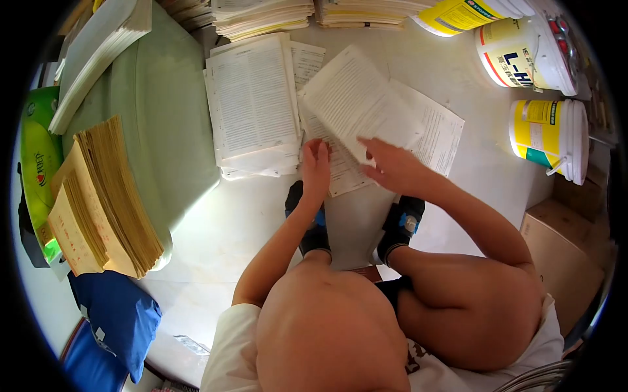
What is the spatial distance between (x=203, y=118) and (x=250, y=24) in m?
0.263

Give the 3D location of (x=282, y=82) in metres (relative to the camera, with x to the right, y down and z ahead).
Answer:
(-0.087, -0.276, 0.431)

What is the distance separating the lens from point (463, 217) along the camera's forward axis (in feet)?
0.898

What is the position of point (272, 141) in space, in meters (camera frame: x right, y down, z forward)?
(-0.114, -0.134, 0.477)

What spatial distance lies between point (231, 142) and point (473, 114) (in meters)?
0.905

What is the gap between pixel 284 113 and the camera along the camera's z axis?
0.455 m

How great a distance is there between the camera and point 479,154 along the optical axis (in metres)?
0.637

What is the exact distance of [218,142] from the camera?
47.3 centimetres

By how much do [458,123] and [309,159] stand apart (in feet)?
1.673

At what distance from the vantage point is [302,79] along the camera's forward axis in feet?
1.467

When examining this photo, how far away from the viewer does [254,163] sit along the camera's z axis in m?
0.498

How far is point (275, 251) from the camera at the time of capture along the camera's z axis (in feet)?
1.171

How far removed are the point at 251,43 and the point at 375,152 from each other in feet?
1.401

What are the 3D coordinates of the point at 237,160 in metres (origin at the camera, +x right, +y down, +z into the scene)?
(-0.210, -0.091, 0.491)

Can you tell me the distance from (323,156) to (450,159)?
434 mm

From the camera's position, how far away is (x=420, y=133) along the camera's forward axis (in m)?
0.502

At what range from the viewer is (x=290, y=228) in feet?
1.260
